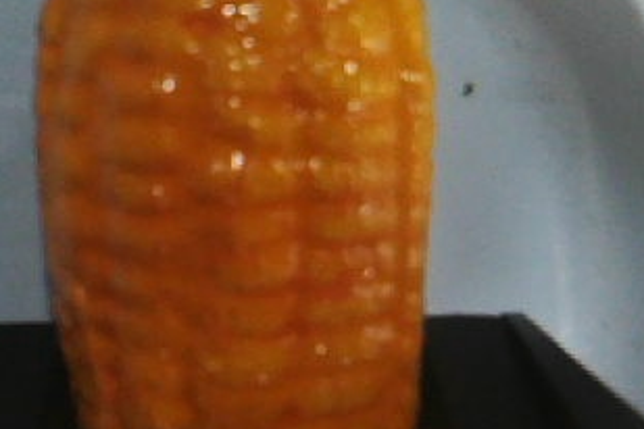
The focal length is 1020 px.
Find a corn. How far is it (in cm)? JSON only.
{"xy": [238, 84], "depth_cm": 8.8}
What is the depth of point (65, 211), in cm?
9.6
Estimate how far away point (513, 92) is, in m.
0.14
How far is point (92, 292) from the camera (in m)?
0.10
